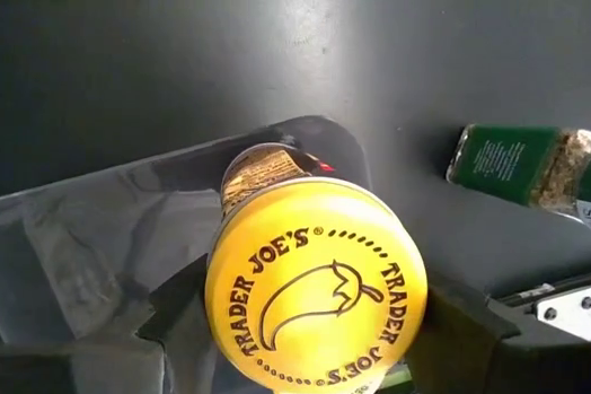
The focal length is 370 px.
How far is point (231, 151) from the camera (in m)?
0.226
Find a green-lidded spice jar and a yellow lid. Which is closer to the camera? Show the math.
Green-lidded spice jar: pixel (550, 168), depth ~ 17.3 cm
Yellow lid: pixel (317, 277), depth ~ 7.5 cm
Depths: 7.5 < 17.3
Answer: yellow lid
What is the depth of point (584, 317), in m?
0.271
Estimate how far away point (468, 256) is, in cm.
27.0
